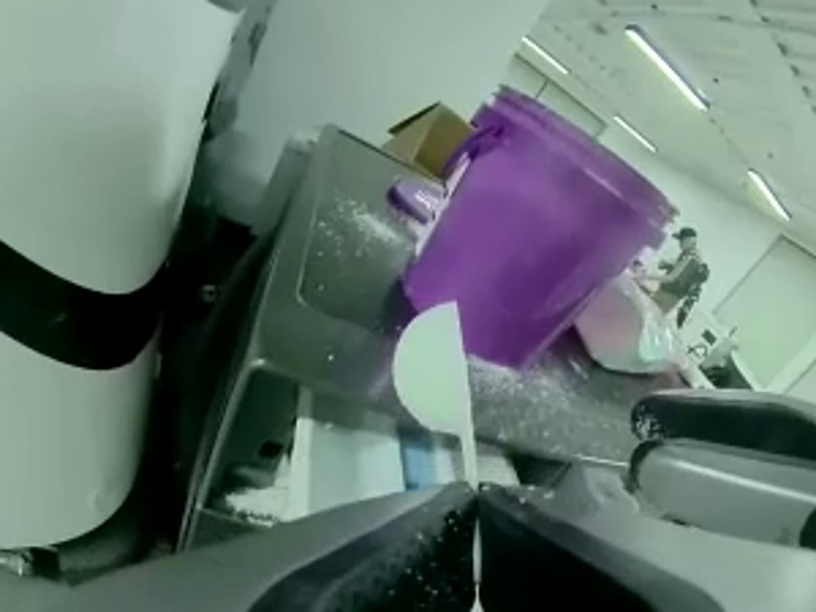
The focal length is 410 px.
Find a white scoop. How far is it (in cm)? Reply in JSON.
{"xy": [433, 371], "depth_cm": 14.0}
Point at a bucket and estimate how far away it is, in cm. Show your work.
Location: (529, 259)
Edge pixels: (449, 197), (606, 285)
Apparent size = √((606 - 449)² + (285 - 197)²) = 180 px
Physical size ≈ 12.1 cm
Depth = focal length × physical size / apparent size = 410 × 12.1 / 180 = 27.6 cm
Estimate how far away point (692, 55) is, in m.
3.141
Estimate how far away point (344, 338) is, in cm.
22.3
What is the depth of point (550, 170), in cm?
23.1
